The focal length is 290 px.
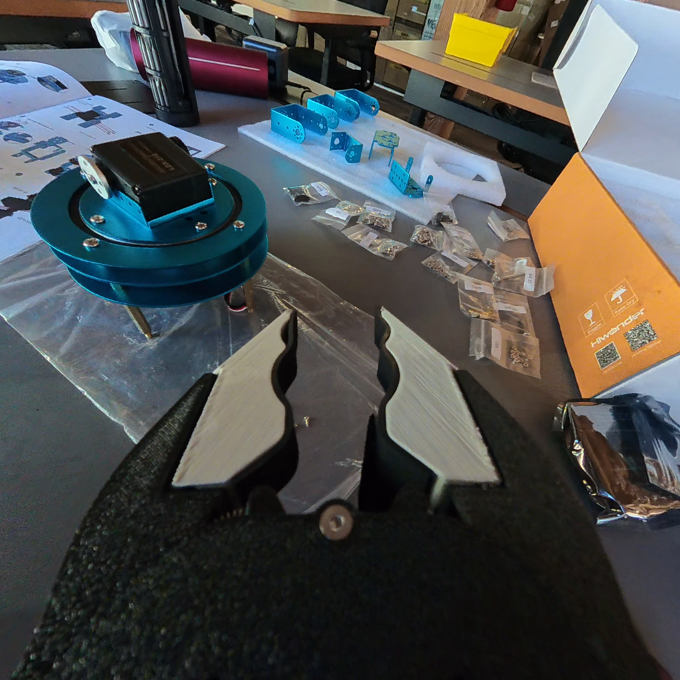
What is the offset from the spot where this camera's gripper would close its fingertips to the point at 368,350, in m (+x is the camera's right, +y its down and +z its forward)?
(0.023, 0.023, 0.069)

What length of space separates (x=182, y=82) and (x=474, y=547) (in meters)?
0.54

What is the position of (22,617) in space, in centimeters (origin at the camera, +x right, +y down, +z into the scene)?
(-12.9, 11.2, 11.6)

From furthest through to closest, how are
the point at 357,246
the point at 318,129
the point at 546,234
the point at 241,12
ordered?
the point at 241,12 > the point at 318,129 > the point at 546,234 > the point at 357,246

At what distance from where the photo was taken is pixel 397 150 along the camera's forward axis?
46.3cm

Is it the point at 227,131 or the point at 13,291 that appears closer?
the point at 13,291

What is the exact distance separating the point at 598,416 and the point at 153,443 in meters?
0.25

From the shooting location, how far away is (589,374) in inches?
8.71

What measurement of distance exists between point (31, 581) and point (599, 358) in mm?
353

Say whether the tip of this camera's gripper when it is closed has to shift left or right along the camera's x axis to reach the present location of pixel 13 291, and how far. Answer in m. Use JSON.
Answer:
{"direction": "left", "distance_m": 0.231}

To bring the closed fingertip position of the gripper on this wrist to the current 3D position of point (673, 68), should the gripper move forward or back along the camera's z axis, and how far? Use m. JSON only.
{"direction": "forward", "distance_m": 0.297}

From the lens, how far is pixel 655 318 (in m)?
0.18

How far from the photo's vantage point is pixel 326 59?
1476 millimetres

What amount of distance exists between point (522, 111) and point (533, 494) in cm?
137.8

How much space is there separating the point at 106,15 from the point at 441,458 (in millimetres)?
776

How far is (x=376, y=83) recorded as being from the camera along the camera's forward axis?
3536mm

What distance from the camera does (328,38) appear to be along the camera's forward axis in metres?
1.38

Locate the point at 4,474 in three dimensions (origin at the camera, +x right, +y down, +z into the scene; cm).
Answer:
(-16.7, 6.7, 14.2)

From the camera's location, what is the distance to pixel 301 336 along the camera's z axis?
0.722 feet

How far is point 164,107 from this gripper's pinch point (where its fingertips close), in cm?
44.1

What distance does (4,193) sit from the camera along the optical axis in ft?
0.85

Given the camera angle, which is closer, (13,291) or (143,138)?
(143,138)

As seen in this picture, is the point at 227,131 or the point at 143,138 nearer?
the point at 143,138

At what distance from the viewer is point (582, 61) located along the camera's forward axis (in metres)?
0.39

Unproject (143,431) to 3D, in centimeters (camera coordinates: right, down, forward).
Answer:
(-11.2, 5.2, 16.3)

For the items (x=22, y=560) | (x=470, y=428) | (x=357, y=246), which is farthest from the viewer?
(x=357, y=246)

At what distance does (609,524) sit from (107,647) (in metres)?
0.24
